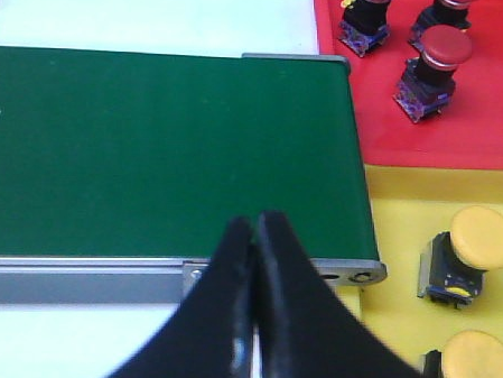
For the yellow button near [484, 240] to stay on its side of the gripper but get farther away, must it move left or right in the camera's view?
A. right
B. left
A
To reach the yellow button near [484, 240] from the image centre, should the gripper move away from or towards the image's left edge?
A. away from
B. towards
A
